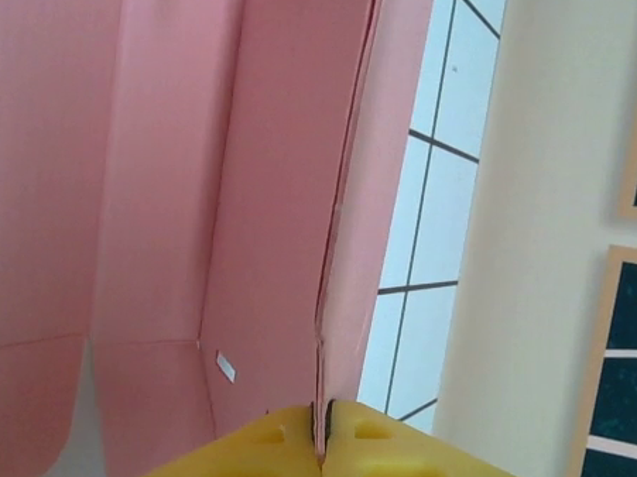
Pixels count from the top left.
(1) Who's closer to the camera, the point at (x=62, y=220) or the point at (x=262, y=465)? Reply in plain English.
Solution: the point at (x=262, y=465)
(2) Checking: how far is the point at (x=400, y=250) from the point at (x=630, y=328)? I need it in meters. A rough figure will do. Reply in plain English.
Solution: Roughly 0.21 m.
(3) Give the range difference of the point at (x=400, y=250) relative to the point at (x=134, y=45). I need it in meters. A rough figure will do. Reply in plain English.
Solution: 0.18 m behind.
